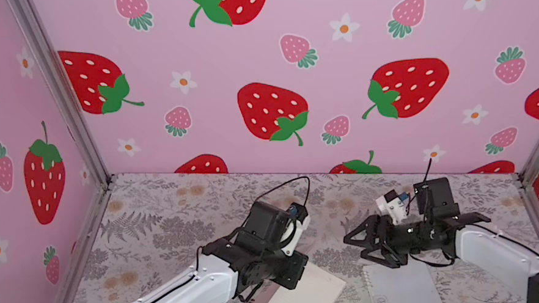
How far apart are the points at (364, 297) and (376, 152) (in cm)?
42.2
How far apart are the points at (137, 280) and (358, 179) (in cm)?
62.9
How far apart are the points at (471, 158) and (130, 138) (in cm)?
92.8
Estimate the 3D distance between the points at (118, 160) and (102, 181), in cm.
8.5
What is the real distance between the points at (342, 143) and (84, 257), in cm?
72.3
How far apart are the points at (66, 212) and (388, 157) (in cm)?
88.8
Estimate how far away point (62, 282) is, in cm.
107.0
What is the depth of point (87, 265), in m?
1.06
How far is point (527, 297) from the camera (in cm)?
53.7
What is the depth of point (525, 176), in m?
1.25
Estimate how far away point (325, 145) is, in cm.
119.7
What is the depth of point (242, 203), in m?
1.18
